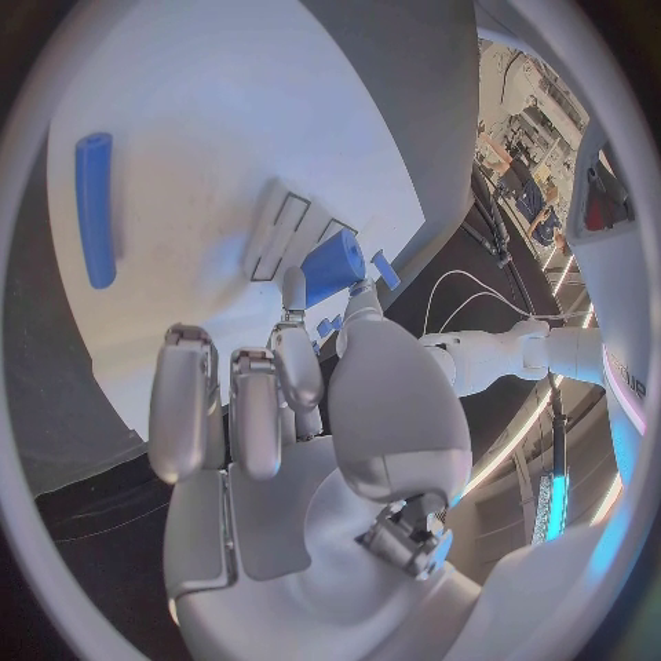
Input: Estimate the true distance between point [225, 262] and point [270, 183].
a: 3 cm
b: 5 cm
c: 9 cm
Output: b
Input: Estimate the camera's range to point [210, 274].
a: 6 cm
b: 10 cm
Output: b
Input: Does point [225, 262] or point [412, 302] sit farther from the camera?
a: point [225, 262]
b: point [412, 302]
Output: b
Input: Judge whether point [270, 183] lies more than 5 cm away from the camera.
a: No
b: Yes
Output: b
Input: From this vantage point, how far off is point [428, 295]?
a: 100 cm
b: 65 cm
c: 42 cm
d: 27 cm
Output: b
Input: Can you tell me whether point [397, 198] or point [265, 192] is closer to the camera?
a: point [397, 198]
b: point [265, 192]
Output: b
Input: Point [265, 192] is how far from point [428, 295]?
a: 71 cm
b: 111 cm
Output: a
